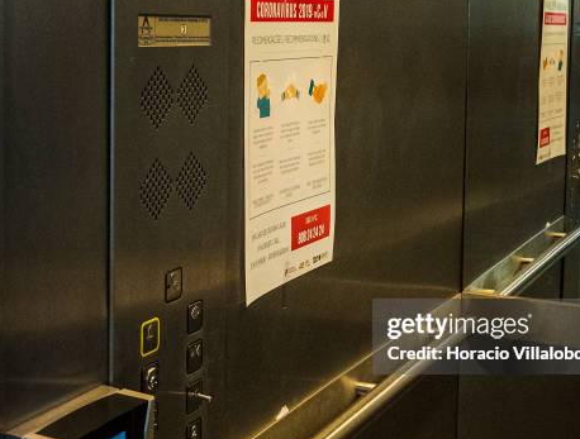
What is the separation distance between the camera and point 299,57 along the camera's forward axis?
1.73 meters

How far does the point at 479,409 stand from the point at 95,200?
1559 millimetres

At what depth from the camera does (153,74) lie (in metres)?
1.36

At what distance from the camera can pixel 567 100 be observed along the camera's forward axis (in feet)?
10.9

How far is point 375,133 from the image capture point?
2031 millimetres

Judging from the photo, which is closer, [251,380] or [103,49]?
[103,49]

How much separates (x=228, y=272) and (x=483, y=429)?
48.7 inches

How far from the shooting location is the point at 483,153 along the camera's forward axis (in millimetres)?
2578

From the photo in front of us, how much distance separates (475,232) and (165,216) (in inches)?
51.8

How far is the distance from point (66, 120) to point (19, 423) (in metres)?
0.31

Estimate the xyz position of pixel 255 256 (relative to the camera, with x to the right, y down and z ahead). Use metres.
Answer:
(-0.05, 0.05, 1.65)

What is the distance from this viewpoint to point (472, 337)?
261 cm

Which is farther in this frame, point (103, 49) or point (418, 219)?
point (418, 219)

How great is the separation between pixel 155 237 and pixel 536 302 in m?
1.39

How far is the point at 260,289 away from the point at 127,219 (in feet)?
1.25

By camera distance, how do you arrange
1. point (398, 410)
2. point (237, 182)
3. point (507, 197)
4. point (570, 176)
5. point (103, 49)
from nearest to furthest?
point (103, 49) → point (237, 182) → point (398, 410) → point (507, 197) → point (570, 176)

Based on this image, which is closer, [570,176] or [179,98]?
[179,98]

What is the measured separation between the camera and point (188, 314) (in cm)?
149

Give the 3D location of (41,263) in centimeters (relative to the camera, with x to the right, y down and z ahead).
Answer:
(-25, 5, 120)

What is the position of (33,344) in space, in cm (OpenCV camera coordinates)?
(-26, 13, 120)

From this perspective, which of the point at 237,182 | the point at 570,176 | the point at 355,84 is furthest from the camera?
the point at 570,176

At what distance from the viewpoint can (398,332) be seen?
221 cm

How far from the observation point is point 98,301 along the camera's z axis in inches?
51.6
